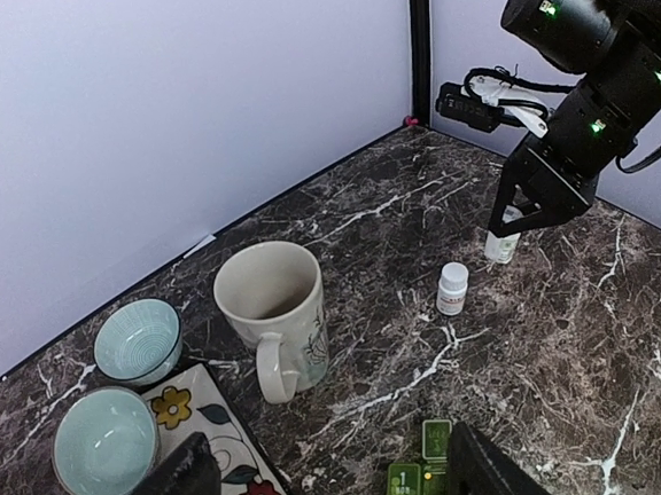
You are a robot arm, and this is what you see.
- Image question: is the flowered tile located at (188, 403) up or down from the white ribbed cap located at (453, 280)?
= down
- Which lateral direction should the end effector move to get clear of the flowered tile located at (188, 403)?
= right
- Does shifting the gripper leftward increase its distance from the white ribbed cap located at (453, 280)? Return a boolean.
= true
